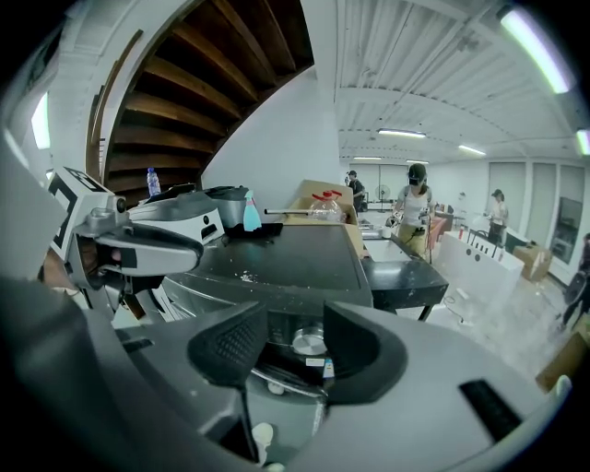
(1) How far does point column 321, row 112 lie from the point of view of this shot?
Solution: 128.0 centimetres.
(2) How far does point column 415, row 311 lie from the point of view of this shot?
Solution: 58.1 centimetres.
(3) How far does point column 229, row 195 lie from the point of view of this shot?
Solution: 117.1 centimetres.
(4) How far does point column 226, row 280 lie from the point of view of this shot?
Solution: 29.7 centimetres.
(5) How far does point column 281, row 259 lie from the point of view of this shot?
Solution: 38.7 centimetres.
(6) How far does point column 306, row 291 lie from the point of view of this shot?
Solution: 25.4 centimetres.
